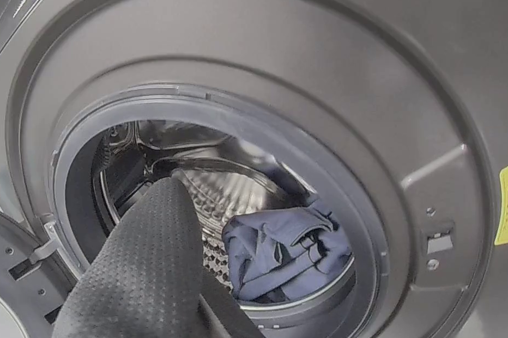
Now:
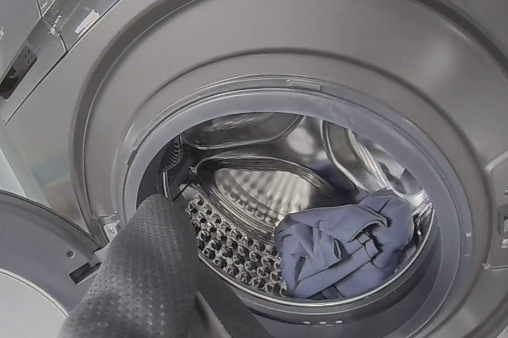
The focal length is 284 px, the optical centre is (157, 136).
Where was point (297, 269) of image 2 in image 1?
[241, 271]
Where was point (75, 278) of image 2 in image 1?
[15, 274]
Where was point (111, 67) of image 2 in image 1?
[32, 73]
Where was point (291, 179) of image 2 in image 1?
[246, 181]
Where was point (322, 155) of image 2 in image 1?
[271, 158]
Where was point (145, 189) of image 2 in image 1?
[77, 189]
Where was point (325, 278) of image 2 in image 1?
[268, 281]
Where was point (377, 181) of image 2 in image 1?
hidden
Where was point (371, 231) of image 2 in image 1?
[316, 235]
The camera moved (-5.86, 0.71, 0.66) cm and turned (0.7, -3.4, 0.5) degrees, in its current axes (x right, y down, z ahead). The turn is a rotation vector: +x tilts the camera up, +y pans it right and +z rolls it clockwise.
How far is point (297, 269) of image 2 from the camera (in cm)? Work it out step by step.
Same point in image 1: (241, 271)
Lens distortion: too large to triangulate
Estimated depth ≈ 38.4 cm
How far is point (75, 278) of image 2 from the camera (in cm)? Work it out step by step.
Same point in image 1: (15, 274)
Lens distortion: too large to triangulate
Estimated depth ≈ 30.7 cm
